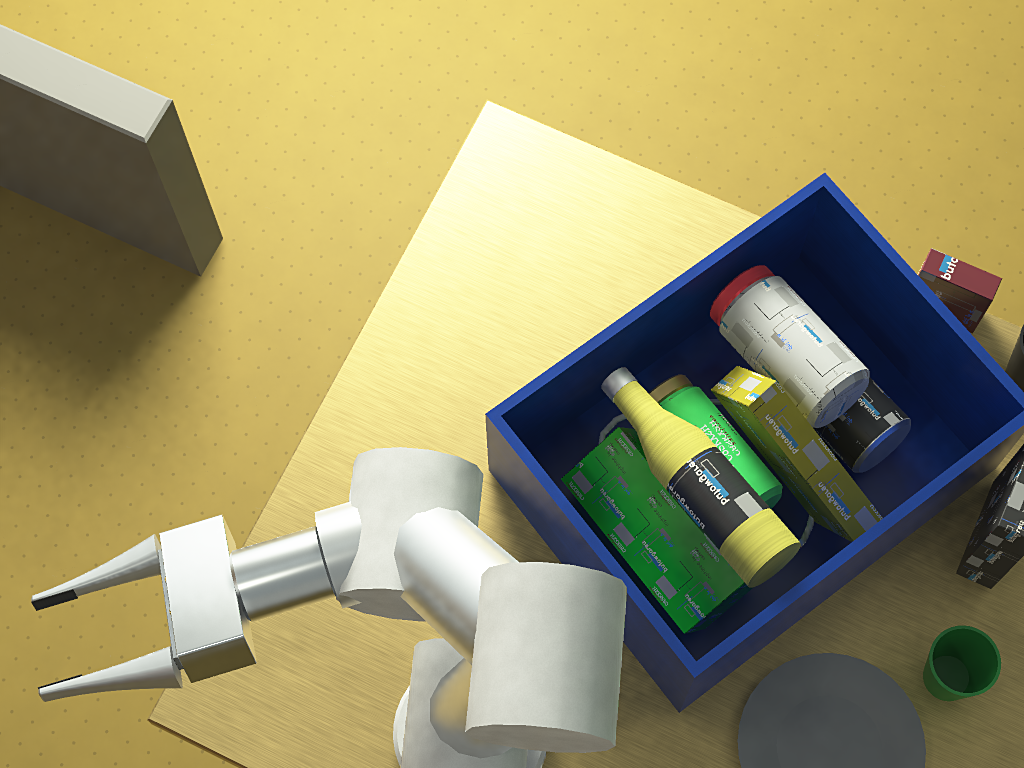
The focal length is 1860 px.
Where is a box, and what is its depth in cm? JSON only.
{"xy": [654, 532], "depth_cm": 172.6}
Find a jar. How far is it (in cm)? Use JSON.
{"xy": [789, 345], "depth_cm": 172.0}
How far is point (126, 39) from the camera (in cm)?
273.8
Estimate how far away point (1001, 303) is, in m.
2.58
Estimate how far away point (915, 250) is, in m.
2.61
